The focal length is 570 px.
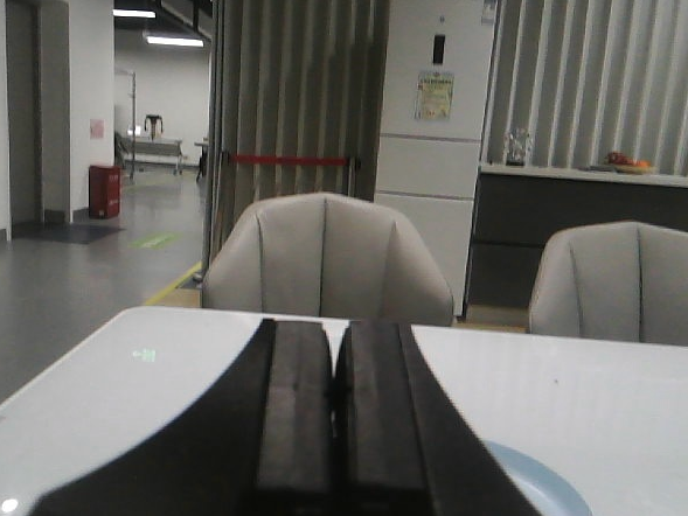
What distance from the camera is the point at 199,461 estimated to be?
74 millimetres

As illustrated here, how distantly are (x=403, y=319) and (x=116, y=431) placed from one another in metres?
0.70

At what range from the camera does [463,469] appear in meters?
0.08

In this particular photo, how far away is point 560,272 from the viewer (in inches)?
42.96

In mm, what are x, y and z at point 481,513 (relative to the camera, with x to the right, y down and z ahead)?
(16, 30, 70)

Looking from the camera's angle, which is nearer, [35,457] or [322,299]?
[35,457]

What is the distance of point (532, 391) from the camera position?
2.373 feet

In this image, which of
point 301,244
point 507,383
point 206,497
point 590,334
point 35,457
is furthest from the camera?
point 301,244

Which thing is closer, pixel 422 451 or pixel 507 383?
pixel 422 451

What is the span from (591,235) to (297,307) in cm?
61.2

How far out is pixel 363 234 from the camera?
1.23 meters

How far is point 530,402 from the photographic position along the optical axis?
692 millimetres

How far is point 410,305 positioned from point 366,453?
1.09 metres

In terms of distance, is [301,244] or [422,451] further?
[301,244]

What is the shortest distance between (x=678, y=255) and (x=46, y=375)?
3.588 ft

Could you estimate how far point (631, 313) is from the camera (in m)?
1.12

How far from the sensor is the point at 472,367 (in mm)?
788

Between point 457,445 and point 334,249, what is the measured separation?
1.16 metres

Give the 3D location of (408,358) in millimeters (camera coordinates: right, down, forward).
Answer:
(11, 18, 104)

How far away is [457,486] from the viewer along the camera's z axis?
74mm

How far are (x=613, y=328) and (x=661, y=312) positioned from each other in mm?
95

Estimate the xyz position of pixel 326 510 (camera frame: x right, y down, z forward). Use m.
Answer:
(-0.002, 0.031, 0.072)

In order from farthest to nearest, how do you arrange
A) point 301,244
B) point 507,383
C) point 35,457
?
point 301,244 → point 507,383 → point 35,457
